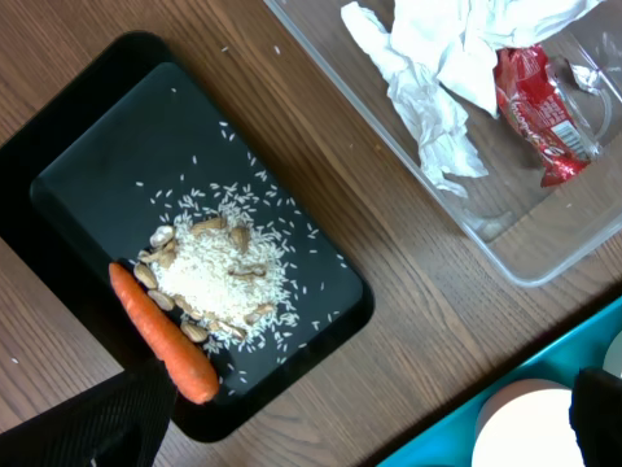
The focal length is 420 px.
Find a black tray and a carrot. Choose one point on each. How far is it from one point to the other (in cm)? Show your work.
Black tray: pixel (117, 135), depth: about 33.1 cm
Carrot: pixel (188, 367), depth: about 32.6 cm
Offset across the image: about 19.1 cm
Depth offset = 33.1 - 32.6 = 0.5 cm
Straight-line distance = sqrt(offset across the image^2 + depth offset^2) = sqrt(19.1^2 + 0.5^2) = 19.1 cm
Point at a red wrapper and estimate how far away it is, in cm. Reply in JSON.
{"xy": [531, 104], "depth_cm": 30.9}
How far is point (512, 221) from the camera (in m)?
0.339
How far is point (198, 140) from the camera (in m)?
0.331
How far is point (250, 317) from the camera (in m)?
0.339
